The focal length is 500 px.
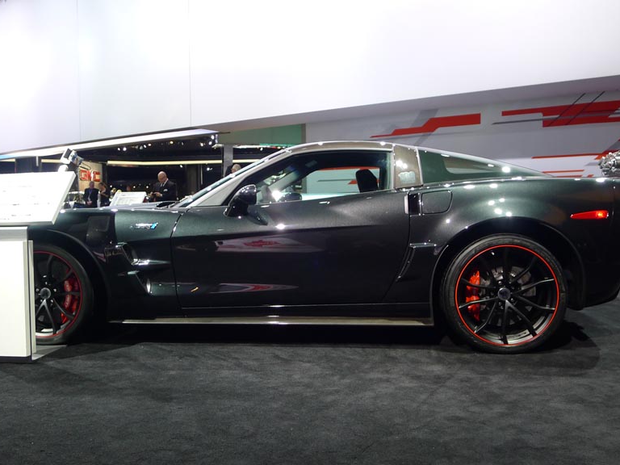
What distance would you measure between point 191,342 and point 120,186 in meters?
15.6

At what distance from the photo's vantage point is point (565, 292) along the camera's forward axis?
2.69 m

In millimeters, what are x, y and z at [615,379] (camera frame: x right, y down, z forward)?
(1427, 685, 2375)

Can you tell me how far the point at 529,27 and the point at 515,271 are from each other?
5200 mm

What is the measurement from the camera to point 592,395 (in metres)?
2.17

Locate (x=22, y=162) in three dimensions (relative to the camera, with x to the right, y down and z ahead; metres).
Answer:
(-9.70, -2.35, 16.66)

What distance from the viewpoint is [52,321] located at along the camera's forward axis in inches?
114

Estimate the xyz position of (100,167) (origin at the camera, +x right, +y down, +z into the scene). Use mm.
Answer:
(-6911, -2143, 16361)

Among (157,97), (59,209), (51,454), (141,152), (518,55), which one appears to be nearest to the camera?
(51,454)

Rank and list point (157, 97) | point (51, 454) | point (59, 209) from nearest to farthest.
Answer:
1. point (51, 454)
2. point (59, 209)
3. point (157, 97)

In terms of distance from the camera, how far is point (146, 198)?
845 cm

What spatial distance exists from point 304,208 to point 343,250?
0.32m

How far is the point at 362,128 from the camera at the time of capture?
948 cm

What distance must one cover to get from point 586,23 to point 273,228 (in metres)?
5.80

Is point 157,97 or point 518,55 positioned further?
point 157,97

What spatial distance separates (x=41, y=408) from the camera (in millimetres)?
2078

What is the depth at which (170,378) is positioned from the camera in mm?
2421

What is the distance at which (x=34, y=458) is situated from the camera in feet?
5.46

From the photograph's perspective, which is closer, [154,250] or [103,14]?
[154,250]

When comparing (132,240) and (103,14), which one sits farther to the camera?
(103,14)

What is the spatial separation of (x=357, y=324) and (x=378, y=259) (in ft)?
1.21

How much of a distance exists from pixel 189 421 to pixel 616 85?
7431mm

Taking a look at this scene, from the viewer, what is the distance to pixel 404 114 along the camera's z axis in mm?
9041
